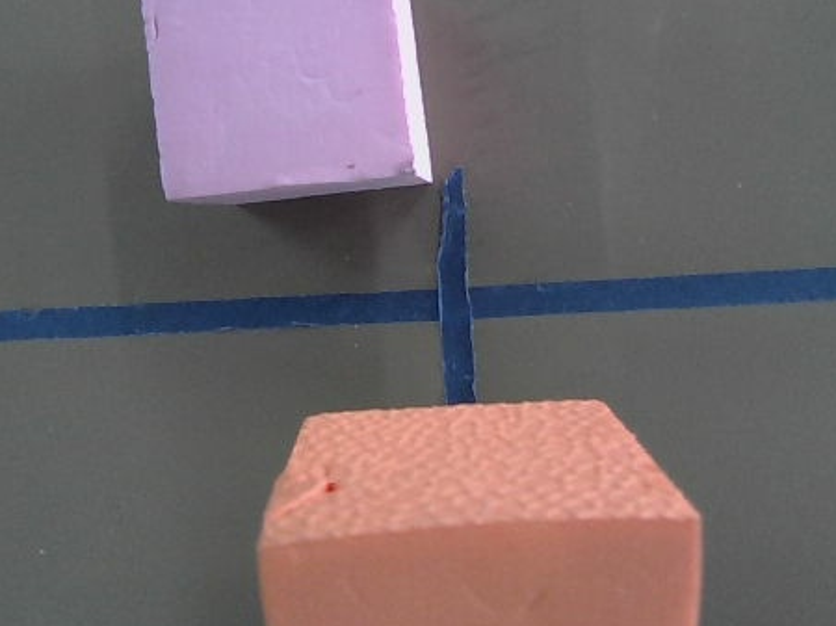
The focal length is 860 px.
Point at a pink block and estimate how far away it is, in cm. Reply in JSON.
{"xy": [470, 526], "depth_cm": 11.3}
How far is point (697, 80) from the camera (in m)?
0.259
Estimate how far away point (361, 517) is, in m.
0.116
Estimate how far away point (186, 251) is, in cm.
26.9
